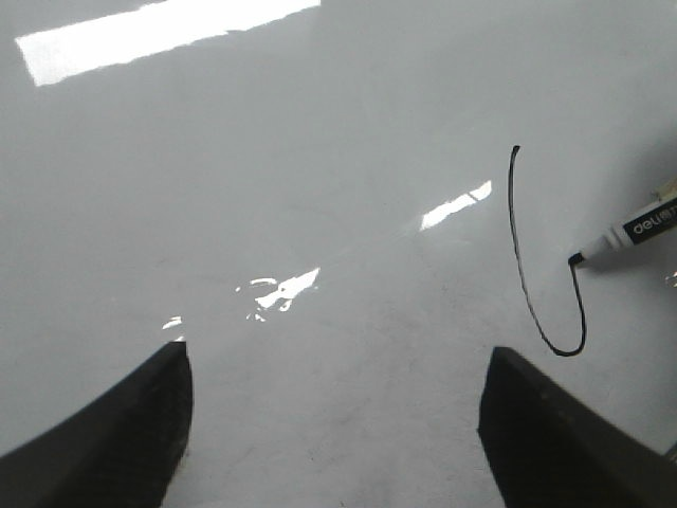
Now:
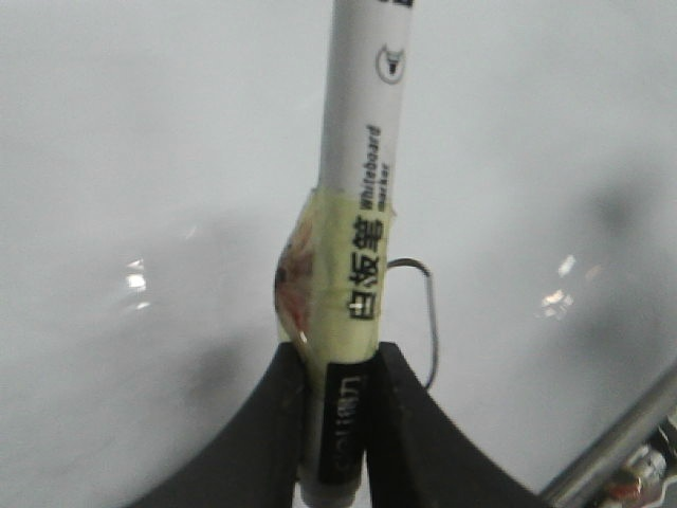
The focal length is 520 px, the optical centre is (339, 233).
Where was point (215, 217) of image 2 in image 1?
[415, 243]
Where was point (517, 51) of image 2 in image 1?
[620, 75]
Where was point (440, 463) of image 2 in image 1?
on the gripper
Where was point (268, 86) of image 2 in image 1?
[437, 146]
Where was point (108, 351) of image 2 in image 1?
[366, 340]
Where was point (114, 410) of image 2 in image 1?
[375, 378]
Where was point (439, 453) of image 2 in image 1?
on the gripper
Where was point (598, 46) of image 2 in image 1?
out of view
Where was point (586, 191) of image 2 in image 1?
out of view
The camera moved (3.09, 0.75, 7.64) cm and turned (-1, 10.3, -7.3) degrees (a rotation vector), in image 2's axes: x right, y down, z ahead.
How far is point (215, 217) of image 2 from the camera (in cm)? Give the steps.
In image 1: (415, 243)
Lens distortion: small
Without the rotation = (415, 243) rotated by (1, -10.3, 7.3) degrees = (320, 237)
Shift in x = 320 − 215 = 105 px
Pixels from centre = 320 − 339 = -19 px
Depth = (focal length × move right − pixels from centre × move ahead) / shift = (520 × 3.09 − (-19) × 7.64) / 105 = (1606.8 − (-145.16)) / 105 = 1751.96 / 105 = 16.7 cm
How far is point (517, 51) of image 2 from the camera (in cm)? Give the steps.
In image 1: (620, 75)
Lens distortion: small
Without the rotation = (620, 75) rotated by (1, -10.3, 7.3) degrees = (526, 106)
Shift in y = 106 − 51 = 55 px
Pixels from centre = 106 − 233 = -127 px
Depth = (focal length × move down − pixels from centre × move ahead) / shift = (520 × 0.75 − (-127) × 7.64) / 55 = (390 − (-970.28)) / 55 = 1360.28 / 55 = 24.7 cm
